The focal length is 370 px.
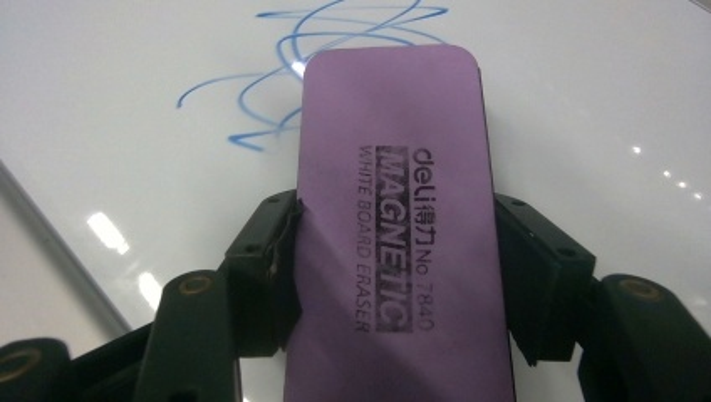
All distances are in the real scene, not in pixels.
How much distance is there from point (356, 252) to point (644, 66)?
14.1 cm

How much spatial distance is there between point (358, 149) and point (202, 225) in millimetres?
66

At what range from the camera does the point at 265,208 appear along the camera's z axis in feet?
0.274

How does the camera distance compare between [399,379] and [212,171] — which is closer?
[399,379]

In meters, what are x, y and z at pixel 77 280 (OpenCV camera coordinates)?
(-0.090, 0.026, 0.117)

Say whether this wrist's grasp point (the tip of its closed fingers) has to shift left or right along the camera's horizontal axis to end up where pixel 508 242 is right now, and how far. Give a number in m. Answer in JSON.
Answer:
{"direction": "right", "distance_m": 0.024}

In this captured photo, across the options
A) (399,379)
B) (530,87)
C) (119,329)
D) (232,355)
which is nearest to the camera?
(232,355)

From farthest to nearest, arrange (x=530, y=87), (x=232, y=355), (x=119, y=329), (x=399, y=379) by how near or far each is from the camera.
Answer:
(x=530, y=87), (x=119, y=329), (x=399, y=379), (x=232, y=355)

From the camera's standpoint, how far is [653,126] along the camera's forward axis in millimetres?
132

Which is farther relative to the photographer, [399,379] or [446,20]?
[446,20]

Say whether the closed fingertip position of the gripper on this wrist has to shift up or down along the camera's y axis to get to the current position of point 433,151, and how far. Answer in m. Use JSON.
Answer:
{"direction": "up", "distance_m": 0.018}

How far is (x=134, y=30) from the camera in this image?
0.477 feet

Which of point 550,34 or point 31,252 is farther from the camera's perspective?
point 550,34

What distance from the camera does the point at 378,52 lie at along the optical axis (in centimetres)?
9.1

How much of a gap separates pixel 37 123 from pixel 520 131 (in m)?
0.177

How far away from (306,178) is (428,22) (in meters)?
0.097

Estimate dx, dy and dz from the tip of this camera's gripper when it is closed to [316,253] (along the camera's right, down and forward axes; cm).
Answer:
(-1.8, 0.5, -3.1)

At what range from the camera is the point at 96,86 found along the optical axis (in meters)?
0.138

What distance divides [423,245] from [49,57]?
16.3 cm

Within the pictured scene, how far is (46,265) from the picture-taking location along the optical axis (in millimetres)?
119

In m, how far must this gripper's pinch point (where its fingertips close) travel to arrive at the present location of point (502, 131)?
0.058

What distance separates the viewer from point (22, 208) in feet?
0.408

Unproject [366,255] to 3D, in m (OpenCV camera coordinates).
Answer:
(0.003, 0.012, 0.080)

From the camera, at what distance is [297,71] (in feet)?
0.455

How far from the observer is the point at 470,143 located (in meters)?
0.085

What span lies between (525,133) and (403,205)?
75mm

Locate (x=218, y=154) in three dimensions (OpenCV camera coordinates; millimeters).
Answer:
(-48, -16, 129)
